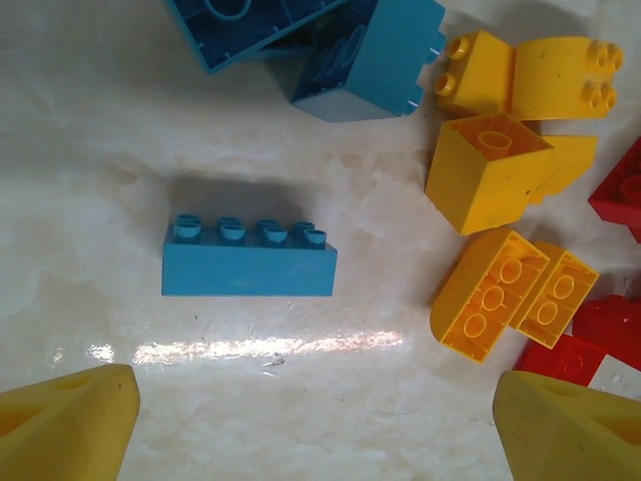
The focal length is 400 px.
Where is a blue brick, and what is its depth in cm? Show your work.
Pixel: (225, 260)
Edge pixels: (164, 254), (336, 263)
Apparent size = √((336 - 164)² + (263 - 254)²) = 172 px
Actual size ≈ 6.2 cm
Distance from the camera = focal length × actual size / apparent size = 400 × 6.2 / 172 = 14.4 cm
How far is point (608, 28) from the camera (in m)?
0.197
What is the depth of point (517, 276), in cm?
19.3
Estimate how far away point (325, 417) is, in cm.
20.9
